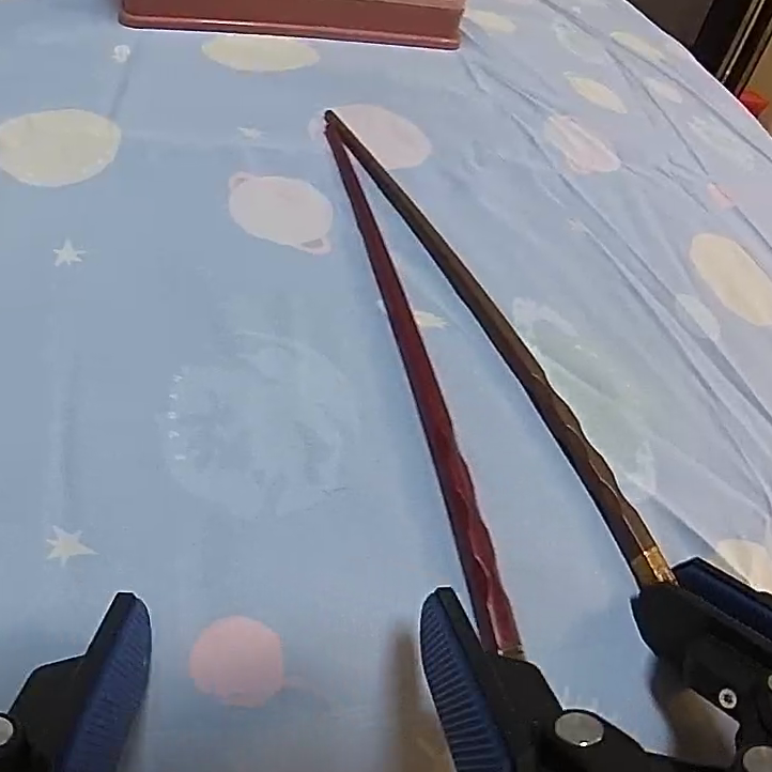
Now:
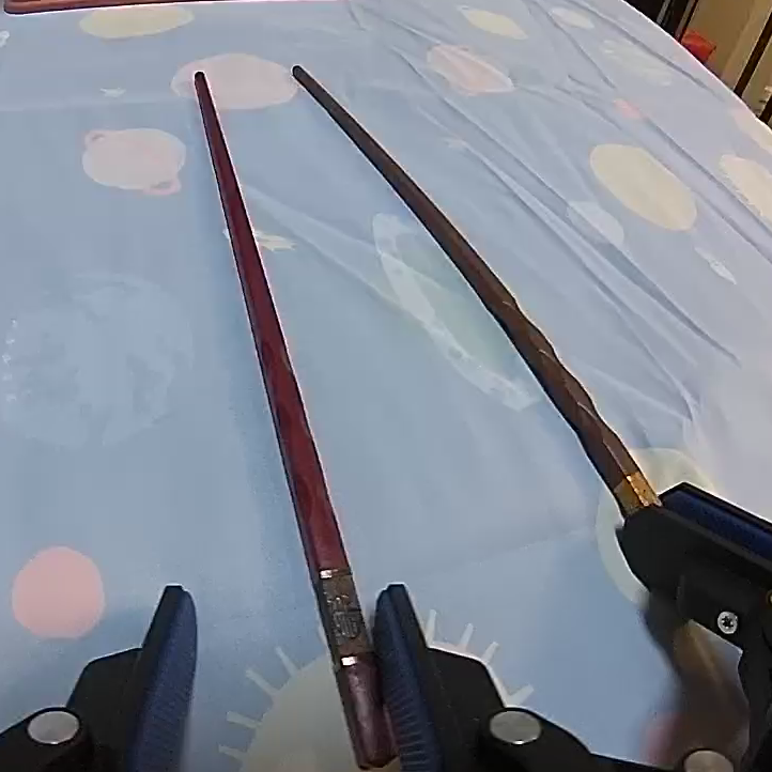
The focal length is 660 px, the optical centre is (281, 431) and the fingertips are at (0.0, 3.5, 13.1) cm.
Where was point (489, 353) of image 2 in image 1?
[613, 447]
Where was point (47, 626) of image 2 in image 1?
[227, 694]
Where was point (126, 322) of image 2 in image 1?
[293, 388]
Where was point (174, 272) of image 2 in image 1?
[333, 338]
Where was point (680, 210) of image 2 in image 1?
[765, 305]
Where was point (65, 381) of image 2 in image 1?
[237, 445]
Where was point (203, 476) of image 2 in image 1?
[381, 555]
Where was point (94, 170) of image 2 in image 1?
[242, 217]
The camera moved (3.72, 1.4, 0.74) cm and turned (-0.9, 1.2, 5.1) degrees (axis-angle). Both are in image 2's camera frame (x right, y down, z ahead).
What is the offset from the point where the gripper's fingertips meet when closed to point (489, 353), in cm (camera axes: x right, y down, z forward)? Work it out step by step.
Match in image 1: (613, 447)
Lens distortion: too large to triangulate
Estimated depth ≈ 16.8 cm
Right of the camera ≈ 5.5 cm
Down from the camera ≈ -2.1 cm
Offset = (right, down, depth) - fingertips = (5.5, -2.1, 16.8) - (0.0, 3.5, 13.1) = (5.5, -5.6, 3.7) cm
Between the fingers? no
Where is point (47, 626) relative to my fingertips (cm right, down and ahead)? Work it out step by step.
Match in image 1: (227, 694)
Lens distortion: too large to triangulate
Estimated depth ≈ 12.0 cm
Right of the camera ≈ -4.6 cm
Down from the camera ≈ 3.8 cm
Offset = (right, down, depth) - fingertips = (-4.6, 3.8, 12.0) - (0.0, 3.5, 13.1) = (-4.6, 0.3, -1.1) cm
Between the fingers? maybe
